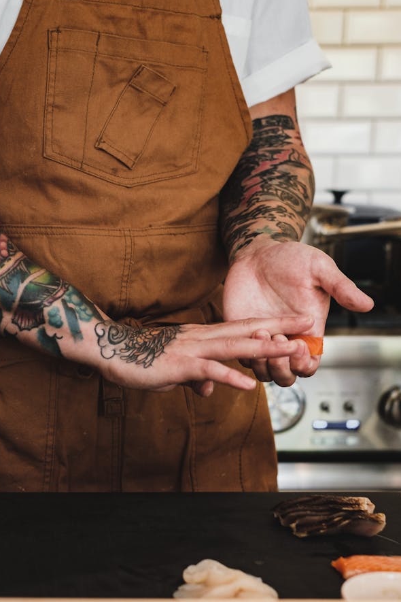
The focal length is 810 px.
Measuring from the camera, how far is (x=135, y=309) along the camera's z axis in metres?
1.15

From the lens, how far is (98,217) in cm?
111

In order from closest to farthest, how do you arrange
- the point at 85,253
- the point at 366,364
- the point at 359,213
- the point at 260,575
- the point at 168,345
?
the point at 260,575, the point at 168,345, the point at 85,253, the point at 366,364, the point at 359,213

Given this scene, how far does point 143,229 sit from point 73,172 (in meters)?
0.13

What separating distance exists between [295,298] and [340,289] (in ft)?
0.30

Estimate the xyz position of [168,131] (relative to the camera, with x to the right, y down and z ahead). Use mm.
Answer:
(-46, -243, 1150)

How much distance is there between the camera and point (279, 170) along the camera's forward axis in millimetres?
1278

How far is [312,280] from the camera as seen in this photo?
1002 mm

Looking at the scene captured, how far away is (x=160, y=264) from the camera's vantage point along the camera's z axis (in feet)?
3.79

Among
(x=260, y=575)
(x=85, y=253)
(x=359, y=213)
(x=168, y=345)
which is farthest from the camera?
(x=359, y=213)

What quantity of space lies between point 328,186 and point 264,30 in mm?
1025

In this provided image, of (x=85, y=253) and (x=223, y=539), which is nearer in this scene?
(x=223, y=539)

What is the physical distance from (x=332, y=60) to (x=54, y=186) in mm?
1362

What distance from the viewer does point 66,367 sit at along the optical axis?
1.11 m

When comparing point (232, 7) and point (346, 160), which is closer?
point (232, 7)

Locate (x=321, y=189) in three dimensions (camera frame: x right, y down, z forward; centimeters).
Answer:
(34, -31, 226)

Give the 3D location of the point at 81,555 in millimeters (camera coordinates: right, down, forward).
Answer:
(-119, 254, 808)

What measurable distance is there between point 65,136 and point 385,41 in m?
1.41

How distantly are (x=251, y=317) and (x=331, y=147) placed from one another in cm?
131

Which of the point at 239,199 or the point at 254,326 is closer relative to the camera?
the point at 254,326

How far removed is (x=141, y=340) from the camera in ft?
3.18

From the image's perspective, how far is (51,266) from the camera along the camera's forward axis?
3.61ft

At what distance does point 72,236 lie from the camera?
1.10 m
